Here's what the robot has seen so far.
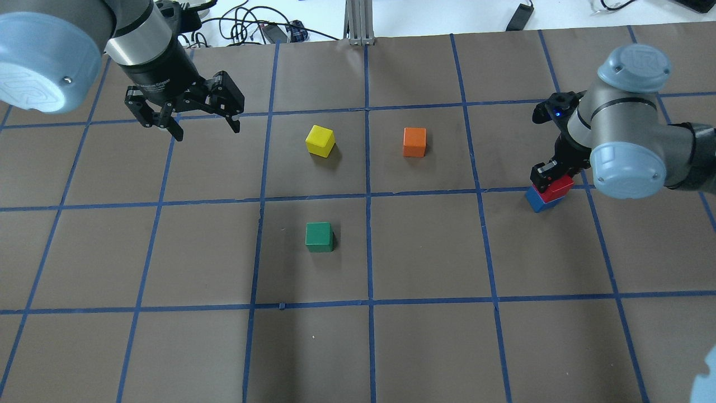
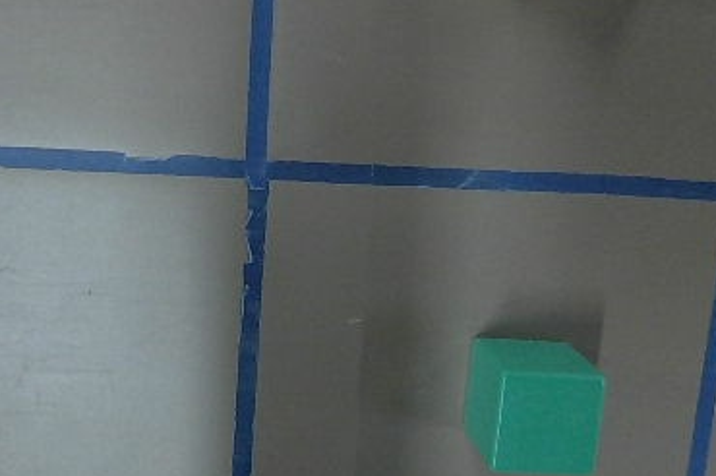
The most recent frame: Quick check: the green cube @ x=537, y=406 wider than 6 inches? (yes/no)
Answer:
No
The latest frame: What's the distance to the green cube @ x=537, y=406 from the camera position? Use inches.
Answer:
16.1
